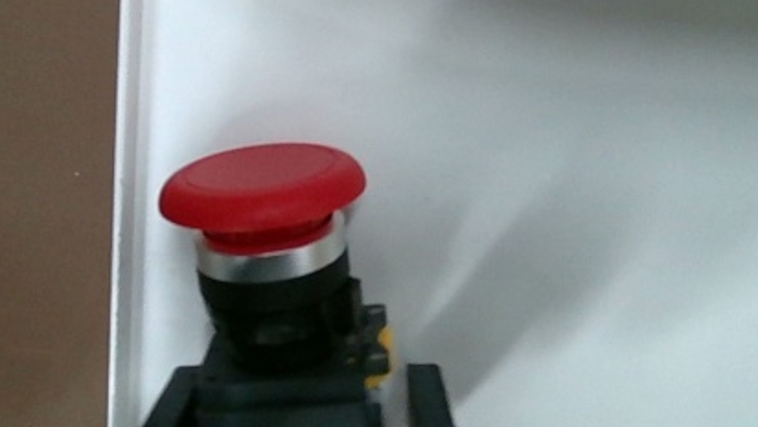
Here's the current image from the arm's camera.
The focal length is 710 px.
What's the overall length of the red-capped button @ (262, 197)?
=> Around 3.8 centimeters long.
